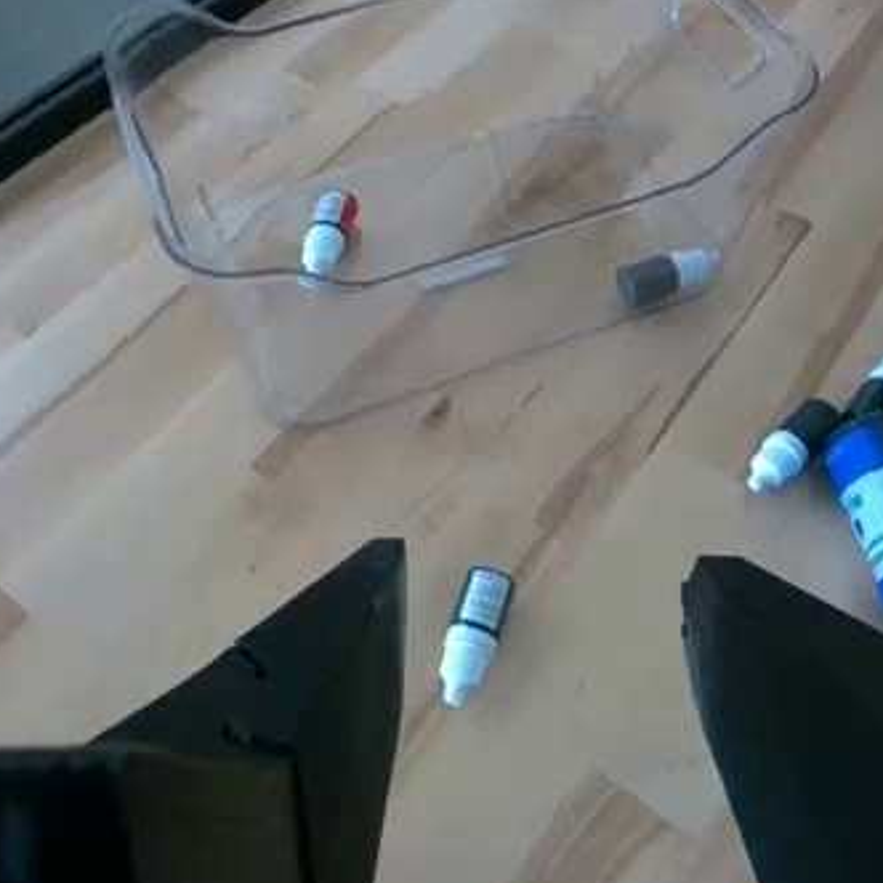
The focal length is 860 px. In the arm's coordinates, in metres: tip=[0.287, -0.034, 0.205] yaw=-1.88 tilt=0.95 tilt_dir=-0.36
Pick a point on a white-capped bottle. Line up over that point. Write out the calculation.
White-capped bottle: at (474, 629)
Where the gripper would land: (461, 846)
Error right in the image ≈ 0.003 m
Error up in the image ≈ 0.067 m
Image right, in the arm's axes = (cos(yaw), sin(yaw)) = (cos(-1.88), sin(-1.88)) = (-0.304, -0.953)
Image up, in the arm's axes = (-sin(yaw), cos(yaw)) = (0.953, -0.304)
Move = error right · image right + error up · image up = 0.003 · (-0.304, -0.953) + 0.067 · (0.953, -0.304) = (0.063, -0.023) m
Goal = tip + move = (0.287, -0.034) + (0.063, -0.023) = (0.350, -0.057) m
Distance to move = √(0.063² + (-0.023)²) = 0.067 m
Already lined up (within 0.02 m)? 0.067 ≥ 0.02, so no
